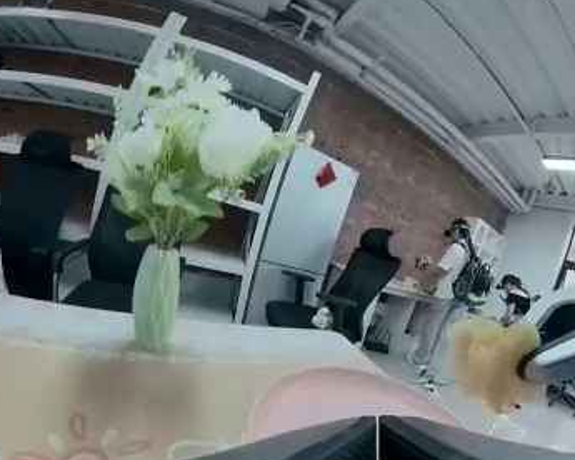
### Hey, which is nearer the camera, the surface at (537, 352) or the surface at (402, 377)?
the surface at (537, 352)

### quick check: the surface at (202, 120) or the surface at (527, 130) closer to cam?
the surface at (202, 120)

### How far away from the viewer does the surface at (280, 214) sit? Roughly is fine.
179 cm

### Measure the straight-line distance from the surface at (280, 214) to the surface at (227, 214). Roughly is fine.
60 cm

### depth of the surface at (227, 214)
Roughly is fine.
219 cm

### Along the viewing direction, how far away is the surface at (342, 170)? Roughly is fine.
187 cm

